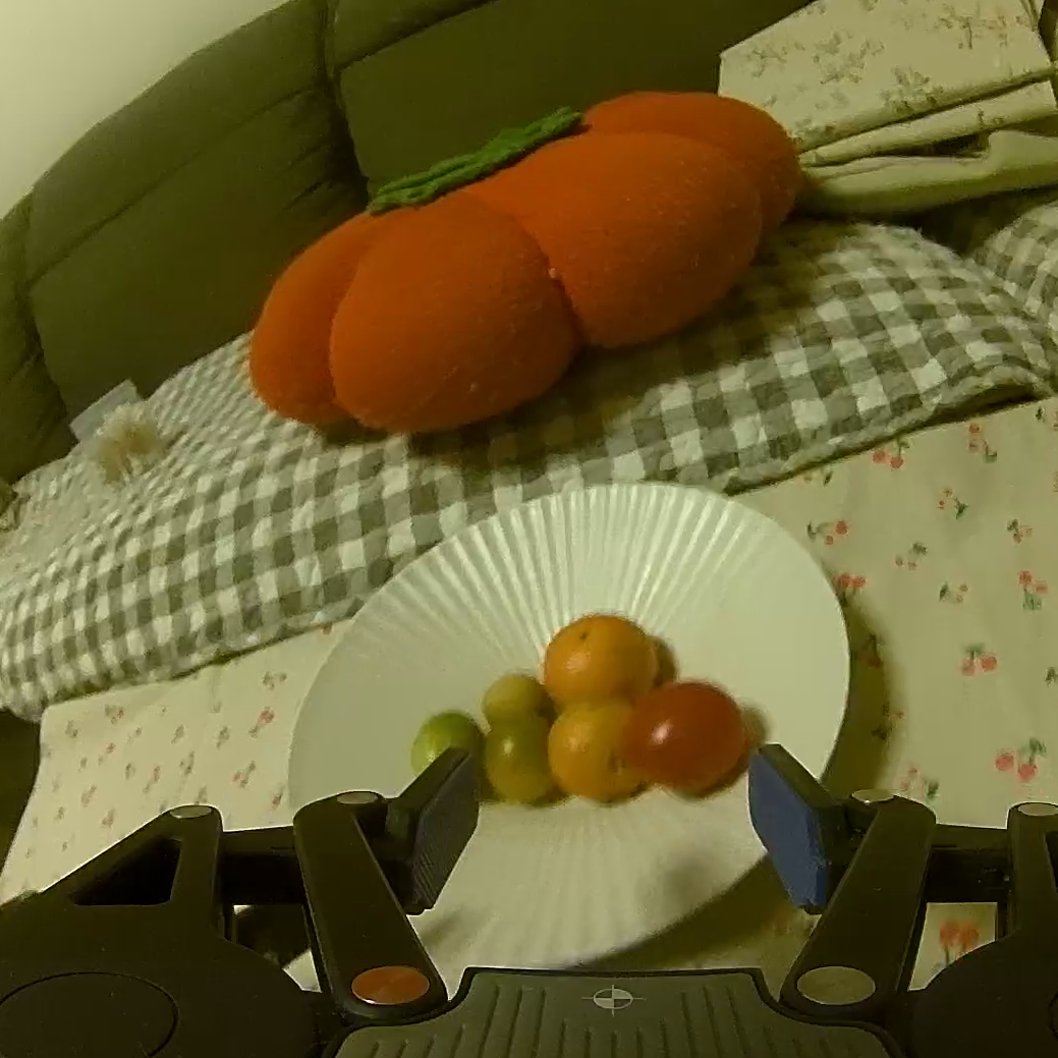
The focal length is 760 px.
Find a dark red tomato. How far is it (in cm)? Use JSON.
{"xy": [684, 738], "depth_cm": 21.9}
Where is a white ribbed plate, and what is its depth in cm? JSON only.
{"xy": [571, 881], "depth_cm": 22.1}
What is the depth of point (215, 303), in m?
0.792
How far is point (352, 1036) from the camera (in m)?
0.050
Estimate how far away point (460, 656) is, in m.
0.311
